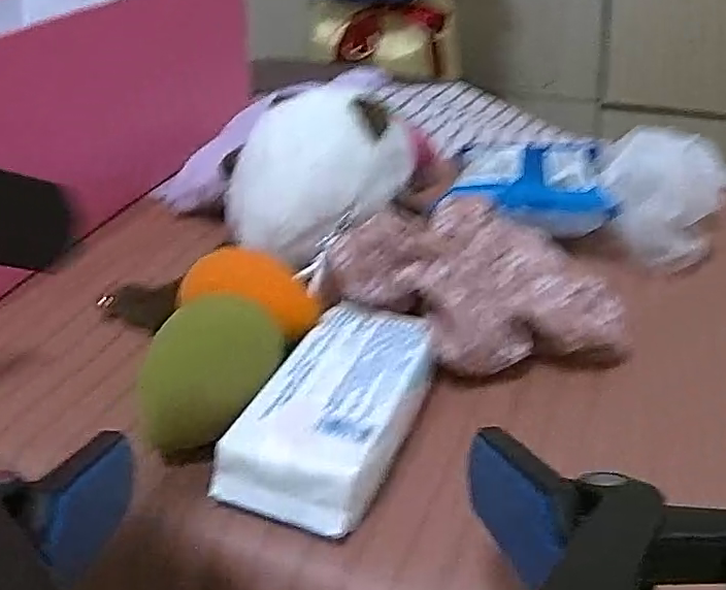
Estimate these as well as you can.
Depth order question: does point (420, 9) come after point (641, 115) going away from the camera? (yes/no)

No.

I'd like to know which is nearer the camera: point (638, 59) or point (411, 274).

point (411, 274)

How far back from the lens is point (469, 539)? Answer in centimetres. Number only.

20.4

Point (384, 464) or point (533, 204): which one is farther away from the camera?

point (533, 204)

